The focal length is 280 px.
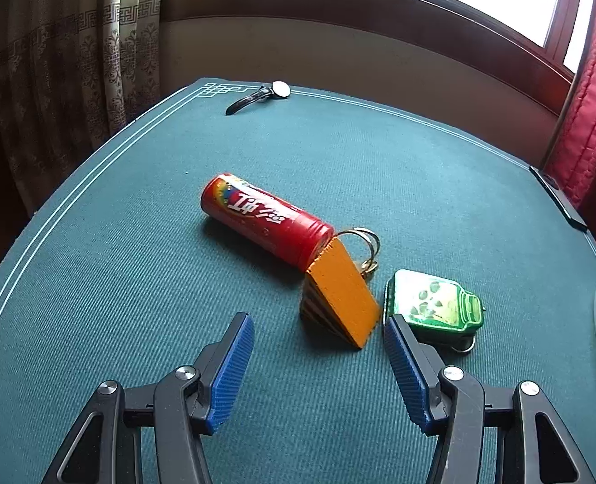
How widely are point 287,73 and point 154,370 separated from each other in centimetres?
62.9

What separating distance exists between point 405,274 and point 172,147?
0.26 m

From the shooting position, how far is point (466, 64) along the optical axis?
44.5cm

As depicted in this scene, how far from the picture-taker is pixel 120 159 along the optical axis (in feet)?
0.81

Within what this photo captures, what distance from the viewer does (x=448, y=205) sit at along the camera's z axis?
0.806ft

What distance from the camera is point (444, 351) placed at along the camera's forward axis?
14.5 cm

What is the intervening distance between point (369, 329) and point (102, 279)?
0.17 meters

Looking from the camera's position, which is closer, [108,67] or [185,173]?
[185,173]

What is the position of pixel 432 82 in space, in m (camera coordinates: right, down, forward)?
(0.293, -0.359, 0.496)

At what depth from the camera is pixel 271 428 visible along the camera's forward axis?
0.11m

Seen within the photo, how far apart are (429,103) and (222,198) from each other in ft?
1.88

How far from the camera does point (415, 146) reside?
1.060 ft

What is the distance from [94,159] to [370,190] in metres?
0.30

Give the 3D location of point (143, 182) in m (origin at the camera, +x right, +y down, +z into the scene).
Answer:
(-0.141, -0.054, 0.222)

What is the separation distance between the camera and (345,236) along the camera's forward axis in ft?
0.66

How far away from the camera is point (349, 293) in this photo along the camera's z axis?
14.3cm

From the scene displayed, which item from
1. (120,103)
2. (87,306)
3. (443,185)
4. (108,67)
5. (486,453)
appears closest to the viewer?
(486,453)

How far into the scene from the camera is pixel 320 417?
11.8cm

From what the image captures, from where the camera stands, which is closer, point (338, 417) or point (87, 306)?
point (338, 417)

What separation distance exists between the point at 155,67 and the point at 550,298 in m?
0.89

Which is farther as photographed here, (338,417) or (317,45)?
(317,45)

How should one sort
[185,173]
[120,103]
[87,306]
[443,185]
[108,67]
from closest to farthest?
1. [87,306]
2. [185,173]
3. [443,185]
4. [108,67]
5. [120,103]

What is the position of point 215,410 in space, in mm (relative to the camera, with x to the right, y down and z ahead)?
(-25, 48, 67)
